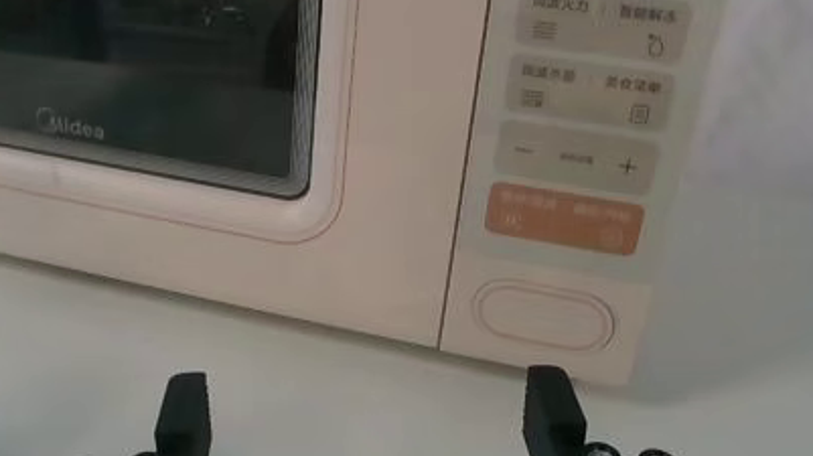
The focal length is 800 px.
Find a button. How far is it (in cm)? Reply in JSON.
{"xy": [536, 315], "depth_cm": 32.9}
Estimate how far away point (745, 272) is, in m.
0.453
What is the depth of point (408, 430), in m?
0.321
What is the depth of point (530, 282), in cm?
32.5
